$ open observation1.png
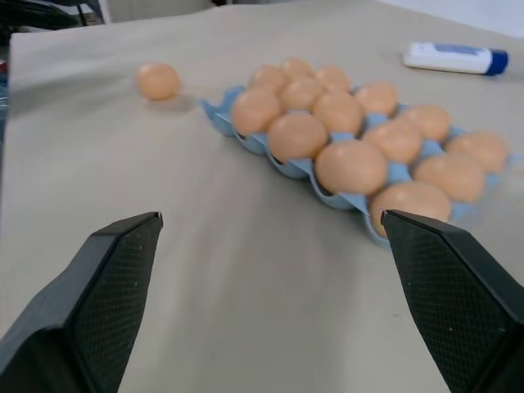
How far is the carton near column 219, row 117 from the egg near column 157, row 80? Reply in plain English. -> Between the carton near column 219, row 117 and the egg near column 157, row 80, the distance is 4.2 in.
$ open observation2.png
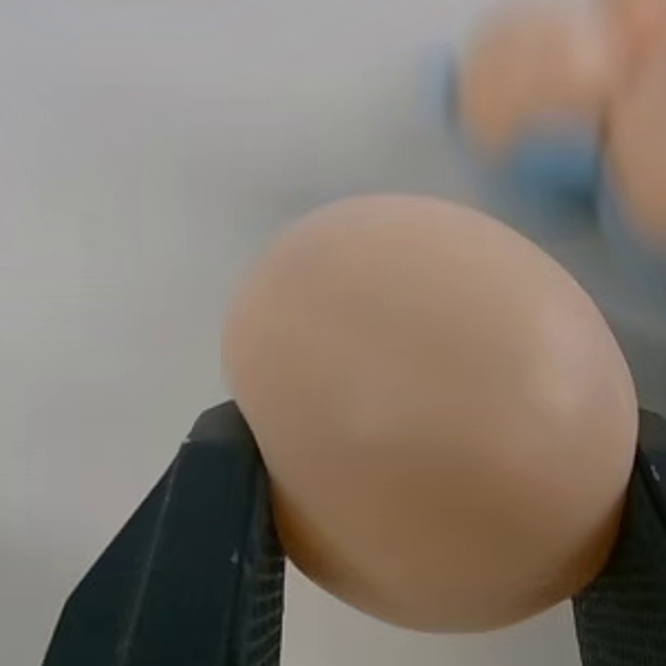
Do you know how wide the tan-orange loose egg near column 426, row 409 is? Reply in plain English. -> The physical width of the tan-orange loose egg near column 426, row 409 comes out to 1.4 in.
